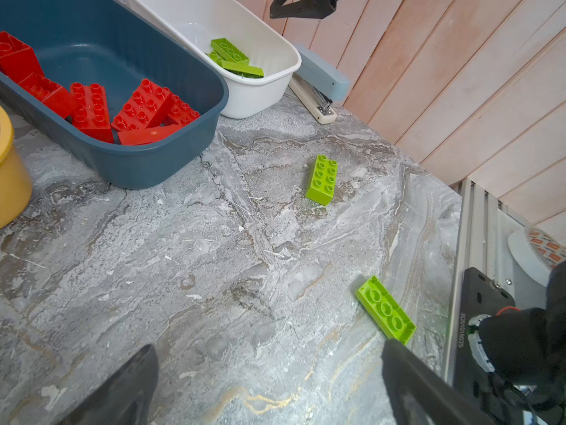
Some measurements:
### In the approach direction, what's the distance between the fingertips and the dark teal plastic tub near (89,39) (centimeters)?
31.8

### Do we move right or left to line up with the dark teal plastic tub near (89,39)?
left

